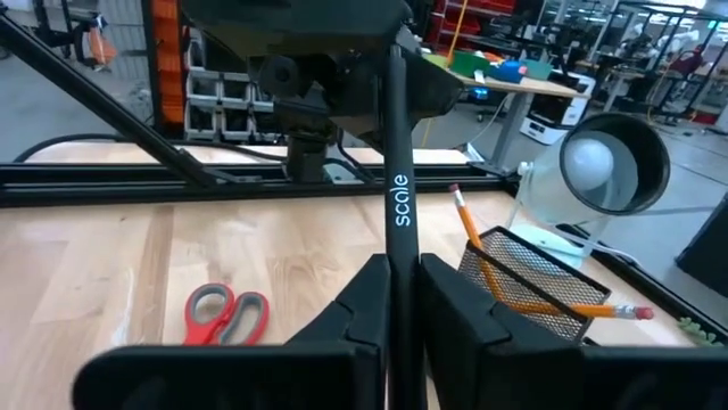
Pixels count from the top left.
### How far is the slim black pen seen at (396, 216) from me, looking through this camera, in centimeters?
11.0

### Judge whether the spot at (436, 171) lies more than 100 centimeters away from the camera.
no

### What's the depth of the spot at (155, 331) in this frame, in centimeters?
29.4

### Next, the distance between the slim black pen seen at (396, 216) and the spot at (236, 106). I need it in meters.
1.919

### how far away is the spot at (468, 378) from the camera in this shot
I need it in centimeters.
6.5

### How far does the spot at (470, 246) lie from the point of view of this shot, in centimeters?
30.5

